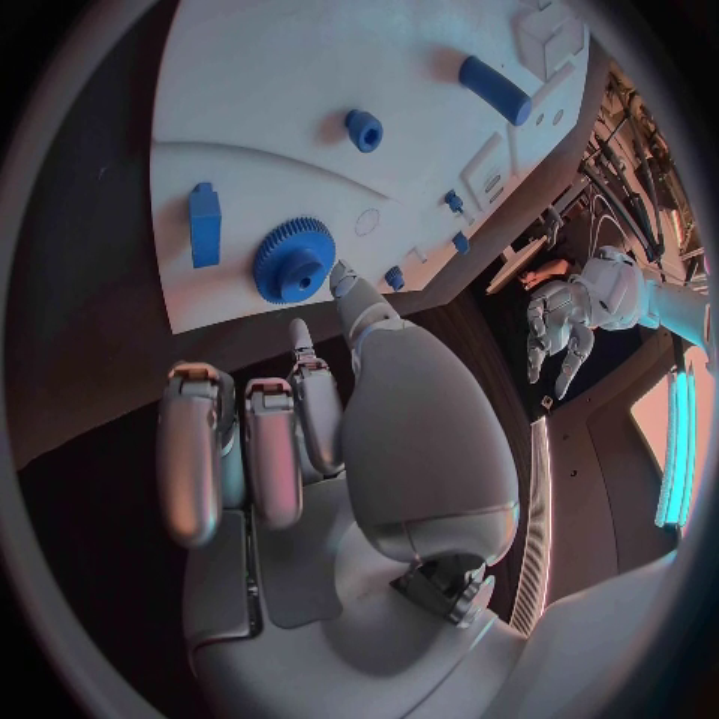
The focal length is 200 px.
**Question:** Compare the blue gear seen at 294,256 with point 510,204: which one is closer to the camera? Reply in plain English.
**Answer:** From the camera's viewpoint, the closer of the blue gear seen at 294,256 and point 510,204 is the blue gear seen at 294,256.

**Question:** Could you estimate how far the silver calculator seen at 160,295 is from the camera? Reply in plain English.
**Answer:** No silver calculator in view, so I can't say.

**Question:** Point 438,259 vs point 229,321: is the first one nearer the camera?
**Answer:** nope

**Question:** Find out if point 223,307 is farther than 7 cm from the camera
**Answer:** yep

